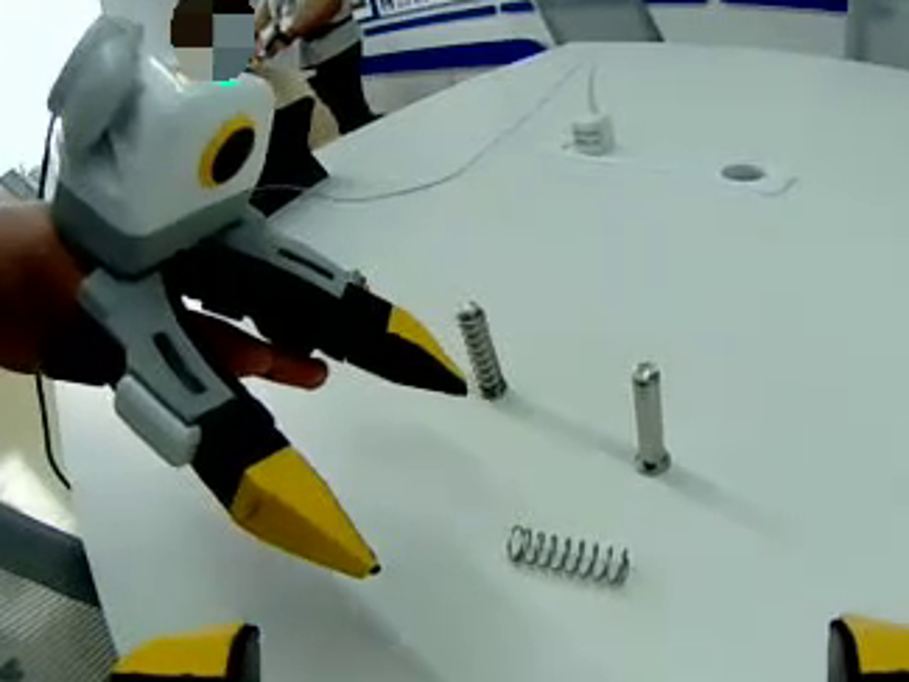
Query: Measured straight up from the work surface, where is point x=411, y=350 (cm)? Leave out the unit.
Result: 7.6
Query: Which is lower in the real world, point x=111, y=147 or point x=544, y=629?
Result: point x=544, y=629
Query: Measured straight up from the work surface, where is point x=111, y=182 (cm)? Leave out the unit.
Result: 19.4
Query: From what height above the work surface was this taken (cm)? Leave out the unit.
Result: 21.6
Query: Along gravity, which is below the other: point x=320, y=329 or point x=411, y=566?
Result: point x=411, y=566
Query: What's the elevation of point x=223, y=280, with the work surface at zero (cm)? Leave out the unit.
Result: 13.4
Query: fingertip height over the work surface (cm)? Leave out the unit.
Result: 9.0
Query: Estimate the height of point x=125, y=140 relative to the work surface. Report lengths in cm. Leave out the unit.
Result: 20.3
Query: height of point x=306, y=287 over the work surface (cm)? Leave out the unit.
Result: 11.6
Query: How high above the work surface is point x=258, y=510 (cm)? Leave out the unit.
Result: 10.2
